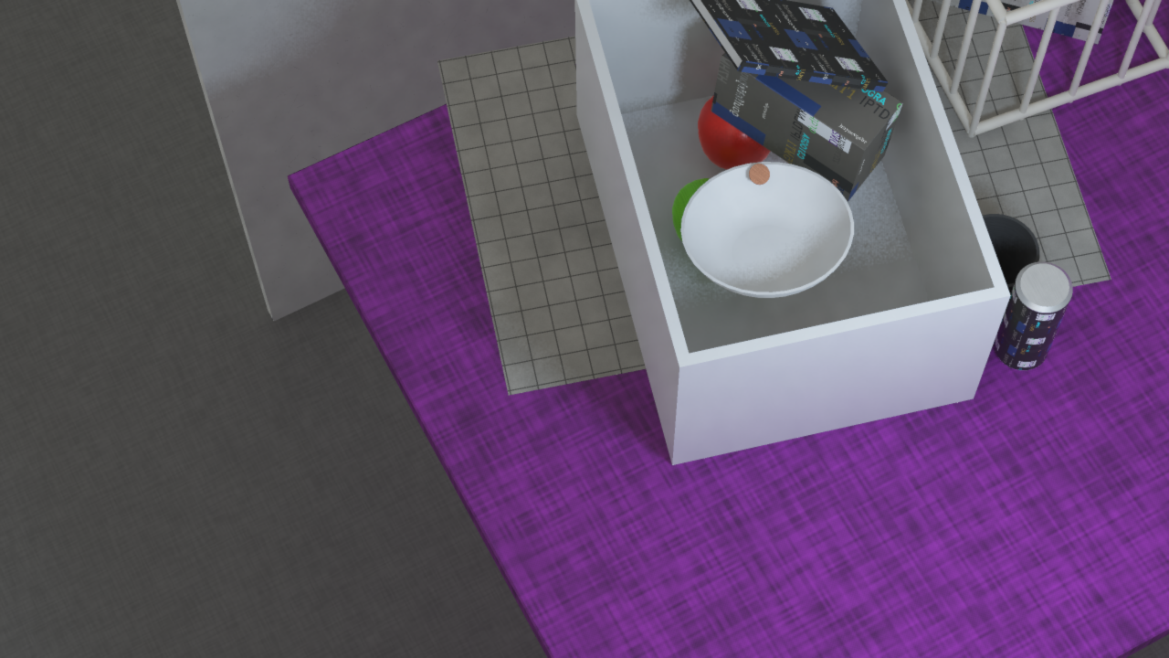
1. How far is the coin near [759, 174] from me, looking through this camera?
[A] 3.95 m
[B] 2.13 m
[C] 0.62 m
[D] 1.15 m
[B] 2.13 m
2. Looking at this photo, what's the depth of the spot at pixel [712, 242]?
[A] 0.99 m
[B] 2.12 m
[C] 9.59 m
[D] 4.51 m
[B] 2.12 m
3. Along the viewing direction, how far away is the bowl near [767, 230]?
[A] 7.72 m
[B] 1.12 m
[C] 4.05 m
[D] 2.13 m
[D] 2.13 m
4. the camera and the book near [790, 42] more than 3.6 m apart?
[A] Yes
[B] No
[B] No
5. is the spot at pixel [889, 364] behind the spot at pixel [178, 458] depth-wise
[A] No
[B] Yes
[A] No
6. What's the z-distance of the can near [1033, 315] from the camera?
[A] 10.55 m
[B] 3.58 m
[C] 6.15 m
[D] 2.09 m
[D] 2.09 m
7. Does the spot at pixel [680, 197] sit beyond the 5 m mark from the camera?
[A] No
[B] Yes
[A] No
